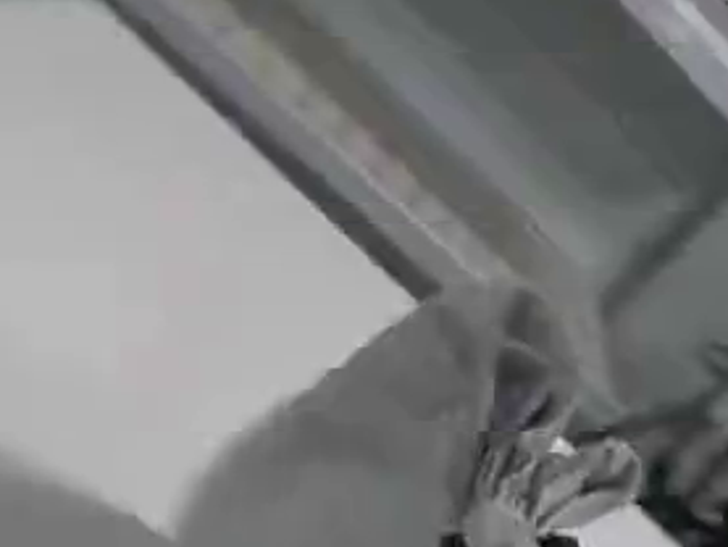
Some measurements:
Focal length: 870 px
the surface at (x=663, y=259) depth estimate ... 1317 mm.
farthest of the surface at (x=253, y=203) and the surface at (x=106, y=382) ... The surface at (x=253, y=203).
Euclidean the surface at (x=106, y=382)–the surface at (x=298, y=153) ... 647 mm.
camera-to-surface at (x=61, y=332) distance ... 380 mm.
the surface at (x=308, y=14) observed depth ... 1312 mm.
depth at the surface at (x=298, y=153) ... 997 mm.
